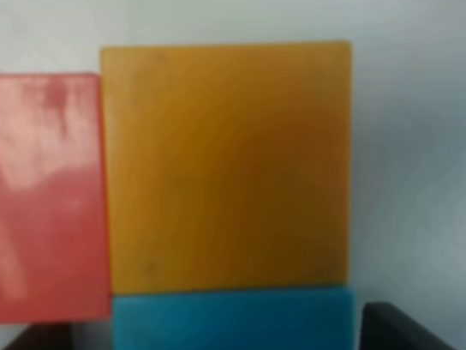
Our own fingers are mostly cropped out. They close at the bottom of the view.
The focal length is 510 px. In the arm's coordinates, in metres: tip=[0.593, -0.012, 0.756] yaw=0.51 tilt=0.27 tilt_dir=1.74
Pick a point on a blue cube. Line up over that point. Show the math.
Blue cube: pixel (259, 347)
Going straight down, the gripper lands at: (210, 337)
Error right in the image ≈ 0.005 m
Error up in the image ≈ 0.009 m
Image right, in the arm's axes = (cos(yaw), sin(yaw)) = (cos(0.51), sin(0.51)) = (0.873, 0.488)
Image up, in the arm's axes = (-sin(yaw), cos(yaw)) = (-0.488, 0.873)
Move = error right * image right + error up * image up = 0.005 * (0.873, 0.488) + 0.009 * (-0.488, 0.873) = (0.000, 0.010) m
Target = tip + move = (0.593, -0.012) + (0.000, 0.010) = (0.593, -0.002) m
Length of the move = sqrt(0.000^2 + 0.010^2) = 0.010 m
Lined up before moving (within 0.02 m)? 0.010 < 0.02, so yes
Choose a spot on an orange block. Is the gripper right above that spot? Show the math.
Orange block: pixel (227, 149)
Going straight down, the gripper lands at: (210, 337)
Error right in the image ≈ -0.001 m
Error up in the image ≈ 0.044 m
Image right, in the arm's axes = (cos(yaw), sin(yaw)) = (cos(0.51), sin(0.51)) = (0.873, 0.488)
Image up, in the arm's axes = (-sin(yaw), cos(yaw)) = (-0.488, 0.873)
Move = error right * image right + error up * image up = -0.001 * (0.873, 0.488) + 0.044 * (-0.488, 0.873) = (-0.022, 0.038) m
Target = tip + move = (0.593, -0.012) + (-0.022, 0.038) = (0.571, 0.026) m
Length of the move = sqrt((-0.022)^2 + 0.038^2) = 0.044 m
Lined up (within 0.02 m)? 0.044 >= 0.02, so no
